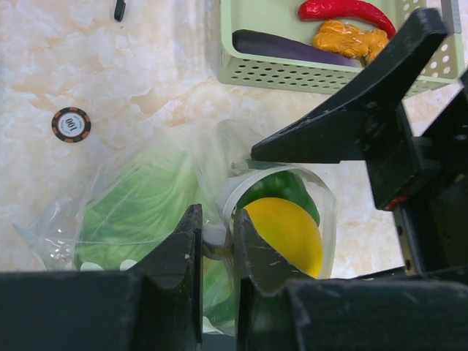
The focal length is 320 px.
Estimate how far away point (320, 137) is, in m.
0.194
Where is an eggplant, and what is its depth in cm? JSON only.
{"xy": [255, 43], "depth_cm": 35.3}
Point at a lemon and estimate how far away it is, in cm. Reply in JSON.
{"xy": [285, 226], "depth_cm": 18.8}
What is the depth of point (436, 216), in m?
0.141
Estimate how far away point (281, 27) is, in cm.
41.7
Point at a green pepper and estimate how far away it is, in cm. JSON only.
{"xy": [281, 186], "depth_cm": 21.6}
